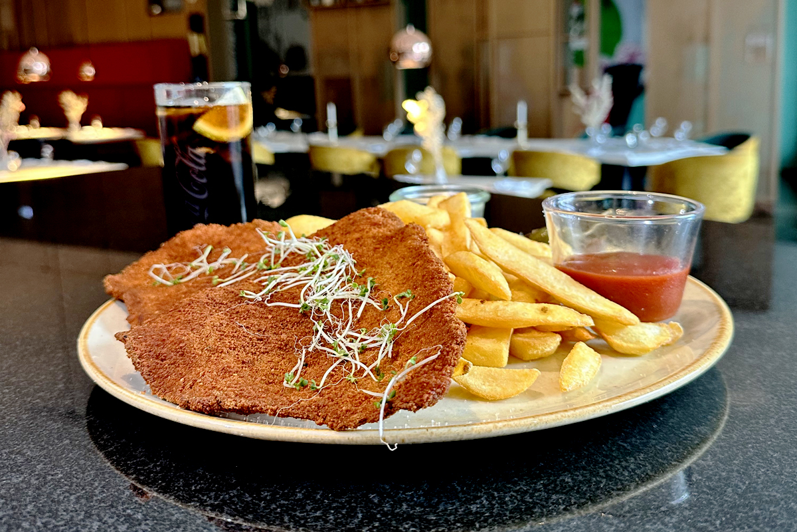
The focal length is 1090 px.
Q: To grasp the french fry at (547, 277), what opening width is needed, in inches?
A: Roughly 0.5 inches.
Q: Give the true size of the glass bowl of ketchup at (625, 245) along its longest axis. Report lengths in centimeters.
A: close to 9.0 centimeters
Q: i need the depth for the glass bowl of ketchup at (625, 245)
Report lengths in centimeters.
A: Somewhere near 62.3 centimeters.
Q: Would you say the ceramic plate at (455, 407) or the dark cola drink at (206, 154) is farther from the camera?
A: The dark cola drink is the more distant one.
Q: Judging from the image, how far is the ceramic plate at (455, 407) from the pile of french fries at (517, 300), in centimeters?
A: Roughly 9.8 centimeters in a straight line.
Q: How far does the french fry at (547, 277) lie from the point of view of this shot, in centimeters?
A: Its depth is about 58.0 centimeters.
